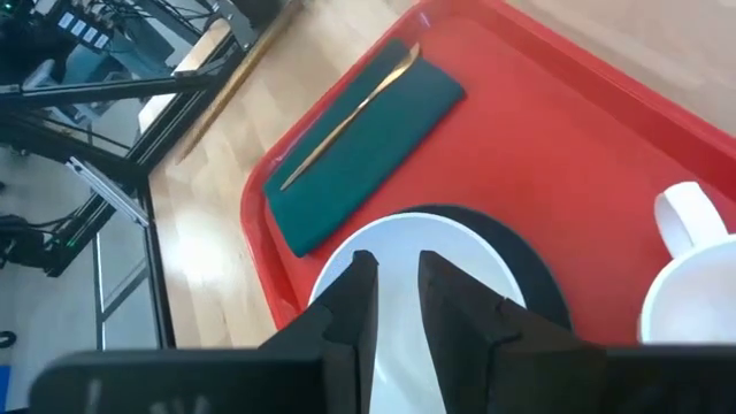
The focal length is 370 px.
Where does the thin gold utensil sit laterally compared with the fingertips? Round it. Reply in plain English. The left-right offset of the thin gold utensil with respect to the end effector is 3 centimetres to the right.
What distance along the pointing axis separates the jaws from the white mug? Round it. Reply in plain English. Moving straight along its axis, the tool tip reaches the level of the white mug after 4 centimetres.
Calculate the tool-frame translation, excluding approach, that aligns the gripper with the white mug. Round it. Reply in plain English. In its own frame, the gripper should go toward the white mug by 13 centimetres to the right and 5 centimetres down.
